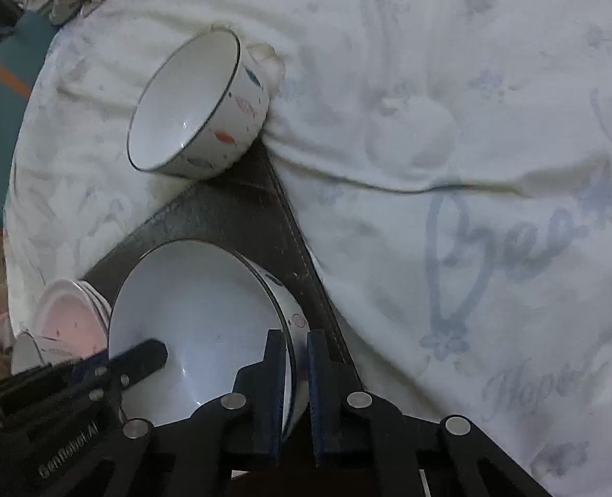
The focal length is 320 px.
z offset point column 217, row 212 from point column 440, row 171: 6.8 centimeters
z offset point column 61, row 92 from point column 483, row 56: 26.8 centimeters
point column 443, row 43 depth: 15.5 centimeters
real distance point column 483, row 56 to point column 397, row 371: 18.6 centimeters
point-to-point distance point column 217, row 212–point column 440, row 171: 14.6 centimeters
